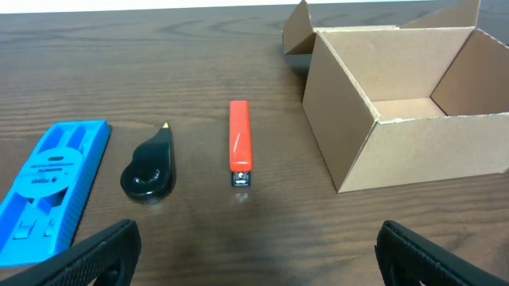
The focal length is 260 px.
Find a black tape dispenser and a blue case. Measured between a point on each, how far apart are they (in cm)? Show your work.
Black tape dispenser: pixel (147, 178), depth ≈ 23.2 cm
Blue case: pixel (41, 207), depth ≈ 21.1 cm
Offset in the image plane ≈ 8.2 cm
Depth offset = 23.2 - 21.1 = 2.1 cm
Distance = √(offset in the image plane² + depth offset²) = √(8.2² + 2.1²) = 8.5 cm
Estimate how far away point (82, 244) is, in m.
0.072
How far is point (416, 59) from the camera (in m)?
0.299
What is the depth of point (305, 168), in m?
0.271
